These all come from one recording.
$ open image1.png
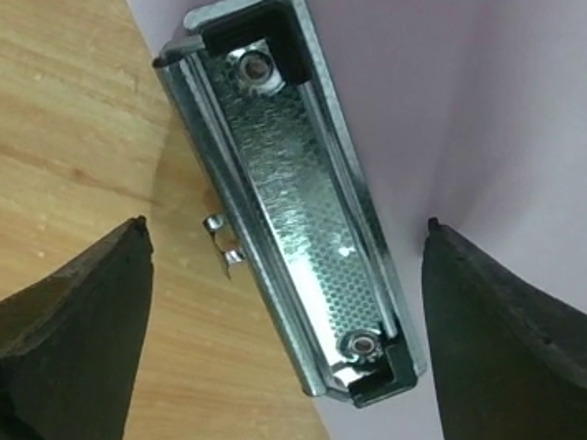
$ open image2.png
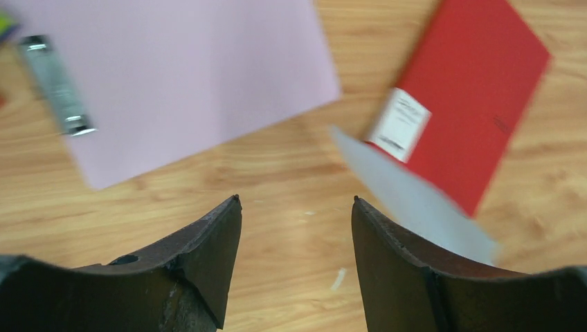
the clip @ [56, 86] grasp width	3 centimeters
